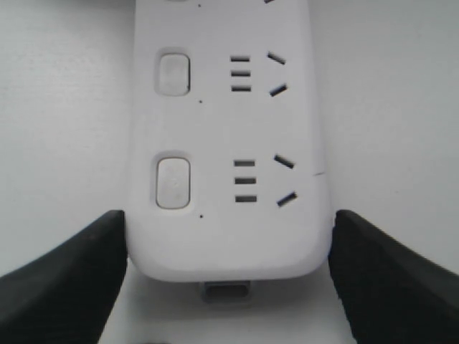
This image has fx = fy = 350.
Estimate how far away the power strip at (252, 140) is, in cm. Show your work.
Actual size ≈ 6.9 cm
Endpoints: (133, 140), (320, 140)
Size in pixels = 320 − 133 = 187 px
Depth = focal length × actual size ÷ size in pixels = 350 × 6.9 ÷ 187 = 12.9 cm
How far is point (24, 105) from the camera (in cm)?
15.7
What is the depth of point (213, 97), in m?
0.13
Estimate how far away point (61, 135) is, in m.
0.15
